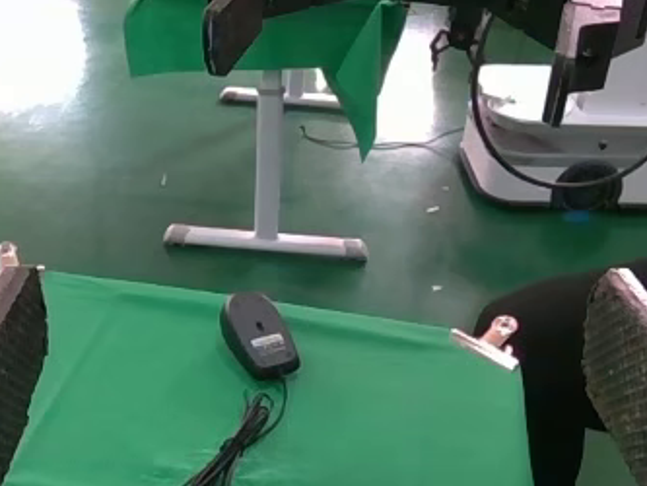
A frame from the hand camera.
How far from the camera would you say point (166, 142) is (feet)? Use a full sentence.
The estimated depth of point (166, 142) from the camera is 10.0 ft.
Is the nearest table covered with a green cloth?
Yes, it is.
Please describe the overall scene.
A black corded computer mouse lies upside down on a table covered with a green cloth, with a metal clip at the table's edge. Behind it, another green-covered table with a white leg stands on a glossy green floor, near a white machine base. Dark gripper jaws are visible at the left and right edges of the view.
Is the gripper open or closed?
The gripper is open.
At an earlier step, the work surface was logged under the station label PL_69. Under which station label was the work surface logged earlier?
The work surface was logged under the station label PL_69.
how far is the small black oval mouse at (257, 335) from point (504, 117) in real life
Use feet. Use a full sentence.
A string stretched from point (504, 117) to the small black oval mouse at (257, 335) would measure 6.3 ft.
